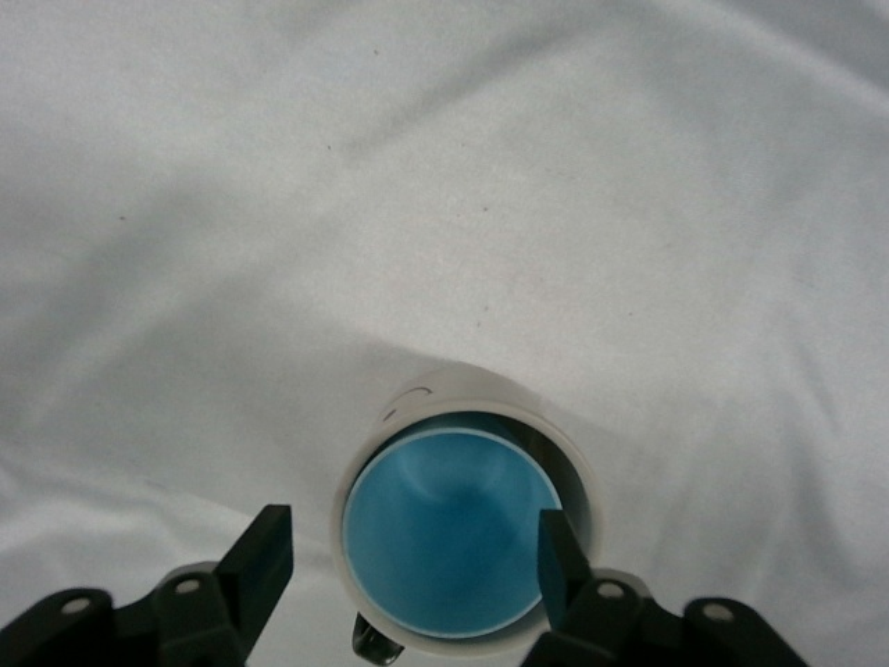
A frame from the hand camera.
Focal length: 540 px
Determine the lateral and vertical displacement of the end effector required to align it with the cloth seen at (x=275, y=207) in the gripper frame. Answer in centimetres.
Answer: 7 left, then 12 up
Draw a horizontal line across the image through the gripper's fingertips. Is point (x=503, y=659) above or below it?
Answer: below
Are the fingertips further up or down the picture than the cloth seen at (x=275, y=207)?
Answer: down
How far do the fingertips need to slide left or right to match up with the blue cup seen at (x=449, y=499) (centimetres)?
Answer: 1 right
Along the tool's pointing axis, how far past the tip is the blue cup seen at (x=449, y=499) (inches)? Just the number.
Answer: 3
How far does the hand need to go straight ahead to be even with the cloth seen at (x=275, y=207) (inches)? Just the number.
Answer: 4
